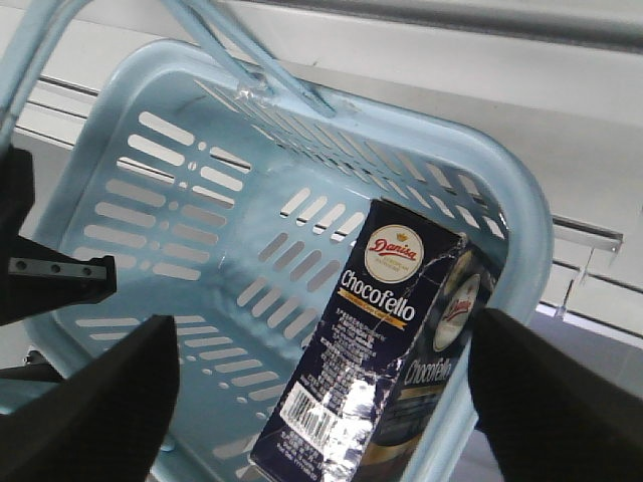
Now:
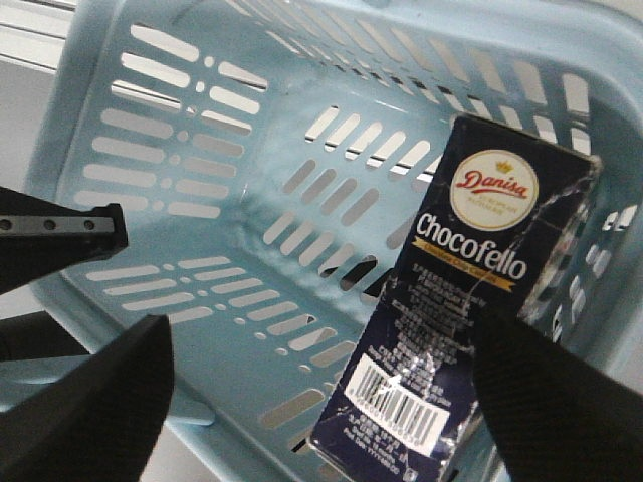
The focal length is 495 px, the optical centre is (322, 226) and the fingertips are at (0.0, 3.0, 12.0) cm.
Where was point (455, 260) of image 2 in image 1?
[365, 305]
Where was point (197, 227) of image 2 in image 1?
[178, 287]
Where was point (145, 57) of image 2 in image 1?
[148, 140]
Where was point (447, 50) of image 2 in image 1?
[380, 151]
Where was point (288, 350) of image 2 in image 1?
[248, 400]
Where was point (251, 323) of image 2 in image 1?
[217, 374]
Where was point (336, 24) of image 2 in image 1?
[301, 125]
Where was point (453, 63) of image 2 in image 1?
[388, 161]
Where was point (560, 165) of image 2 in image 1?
[439, 237]
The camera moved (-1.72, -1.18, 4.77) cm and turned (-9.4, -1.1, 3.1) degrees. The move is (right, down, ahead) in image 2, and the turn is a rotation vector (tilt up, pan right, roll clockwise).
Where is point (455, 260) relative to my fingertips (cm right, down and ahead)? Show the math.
In image 1: (365, 305)
Lens distortion: small
Corrected for the turn = (365, 305) rotated by (9.4, 1.1, -3.1) degrees = (376, 221)
Shift in x = 376 − 455 = -79 px
Pixels from centre = 376 − 322 = 54 px
Depth = (focal length × move right − pixels from centre × move ahead) / shift = (495 × (-1.72) − 54 × 4.77) / (-79) = (-851.4 − 257.58) / (-79) = -1108.98 / (-79) = 14.0 cm
Right of the camera = (x − centre x) × depth / focal length = (455 − 322) × 14.0 / 495 = 3.8 cm
Down from the camera = (y − centre y) × depth / focal length = (260 − 226) × 14.0 / 495 = 1.0 cm
From the fingertips = (right, down, depth) − fingertips = (3.8, 1.0, 14.0) − (0.0, 3.0, 12.0) = (3.8, -2.0, 2.0) cm
Between the fingers? no
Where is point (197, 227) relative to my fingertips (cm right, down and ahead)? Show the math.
In image 1: (178, 287)
Lens distortion: small
Corrected for the turn = (178, 287) rotated by (9.4, 1.1, -3.1) degrees = (191, 213)
Shift in y = 213 − 227 = -14 px
Pixels from centre = 213 − 226 = -13 px
Depth = (focal length × move down − pixels from centre × move ahead) / shift = (495 × (-1.18) − (-13) × 4.77) / (-14) = (-584.1 − (-62.01)) / (-14) = -522.09 / (-14) = 37.3 cm
Right of the camera = (x − centre x) × depth / focal length = (197 − 322) × 37.3 / 495 = -9.4 cm
Down from the camera = (y − centre y) × depth / focal length = (227 − 226) × 37.3 / 495 = 0.1 cm
From the fingertips = (right, down, depth) − fingertips = (-9.4, 0.1, 37.3) − (0.0, 3.0, 12.0) = (-9.4, -2.9, 25.3) cm
Between the fingers? no
